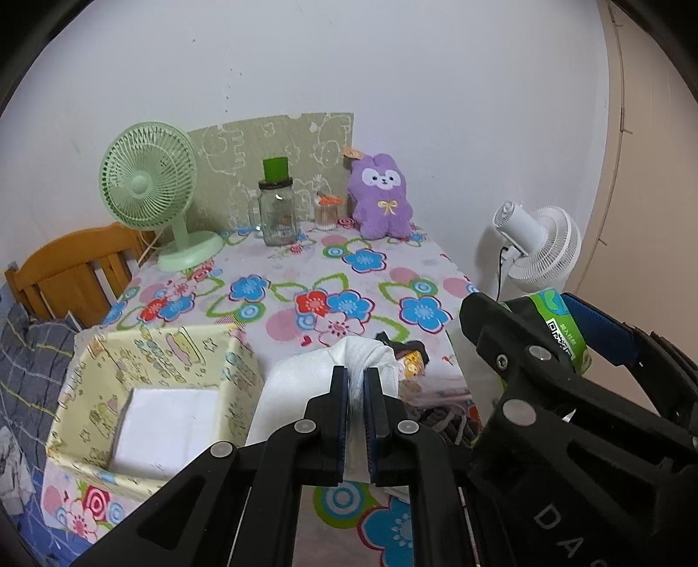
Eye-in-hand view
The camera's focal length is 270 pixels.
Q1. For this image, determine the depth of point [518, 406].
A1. 4.1 cm

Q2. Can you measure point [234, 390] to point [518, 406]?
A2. 18.7 cm

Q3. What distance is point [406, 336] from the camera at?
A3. 34.6 cm

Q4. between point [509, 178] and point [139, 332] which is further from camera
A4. Point [509, 178]

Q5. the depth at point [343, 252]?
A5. 52.4 cm

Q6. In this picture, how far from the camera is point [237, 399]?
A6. 17.9 cm

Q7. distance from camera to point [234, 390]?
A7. 17.8 cm

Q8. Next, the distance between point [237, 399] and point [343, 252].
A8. 39.3 cm

